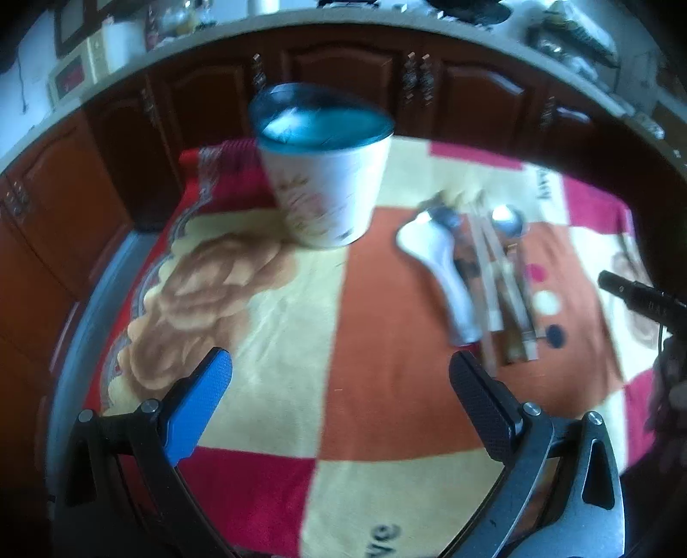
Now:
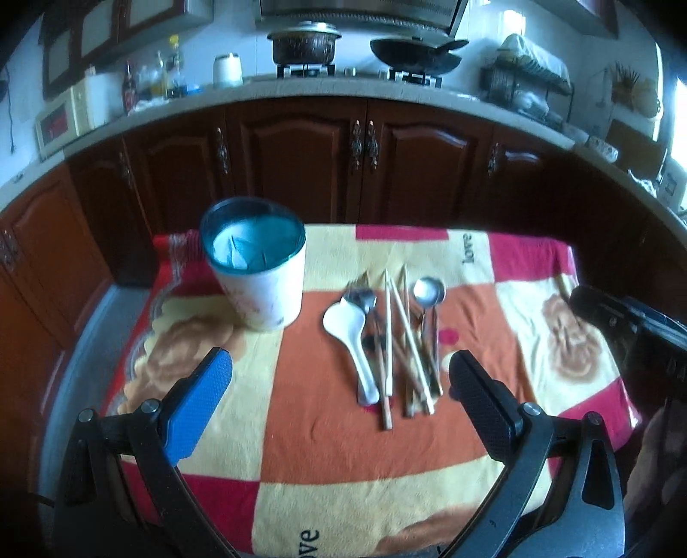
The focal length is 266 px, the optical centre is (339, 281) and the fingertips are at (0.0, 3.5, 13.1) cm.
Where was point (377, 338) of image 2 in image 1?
[466, 262]
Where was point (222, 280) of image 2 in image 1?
[277, 166]
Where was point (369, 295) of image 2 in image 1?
[450, 213]
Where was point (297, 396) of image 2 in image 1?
[373, 333]
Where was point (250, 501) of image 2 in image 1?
[302, 486]
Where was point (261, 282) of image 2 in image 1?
[336, 165]
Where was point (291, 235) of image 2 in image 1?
[369, 128]
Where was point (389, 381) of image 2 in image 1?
[492, 314]
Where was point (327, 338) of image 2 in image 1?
[405, 259]
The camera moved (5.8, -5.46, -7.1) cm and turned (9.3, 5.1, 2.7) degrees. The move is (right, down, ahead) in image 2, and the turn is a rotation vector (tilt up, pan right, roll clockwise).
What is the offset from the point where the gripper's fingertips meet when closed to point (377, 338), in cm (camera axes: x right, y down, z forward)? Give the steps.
In image 1: (466, 262)
Lens distortion: too large to triangulate
Estimated depth ≈ 32.4 cm
Right of the camera ≈ 4.8 cm
Down from the camera ≈ 7.1 cm
From the fingertips = (right, down, depth) - fingertips = (4.8, 7.1, 32.4) - (0.0, 3.5, 13.1) = (4.8, 3.6, 19.3) cm
Between the fingers? no
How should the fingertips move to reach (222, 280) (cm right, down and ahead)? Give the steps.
In image 1: (277, 166)
Lens distortion: too large to triangulate
Estimated depth ≈ 26.5 cm
Right of the camera ≈ -12.5 cm
Down from the camera ≈ -0.1 cm
From the fingertips = (right, down, depth) - fingertips = (-12.5, -0.1, 26.5) - (0.0, 3.5, 13.1) = (-12.5, -3.6, 13.4) cm
Between the fingers? no
